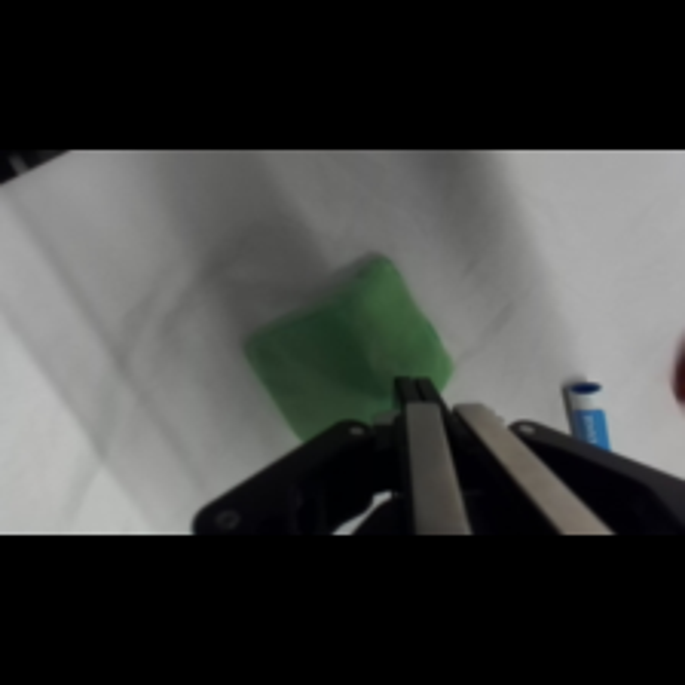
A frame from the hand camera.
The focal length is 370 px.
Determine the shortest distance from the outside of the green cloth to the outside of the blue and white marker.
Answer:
8.0 cm
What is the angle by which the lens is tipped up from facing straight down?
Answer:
10 degrees
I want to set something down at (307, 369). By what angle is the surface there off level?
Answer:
16 degrees
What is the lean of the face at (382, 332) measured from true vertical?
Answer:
73 degrees
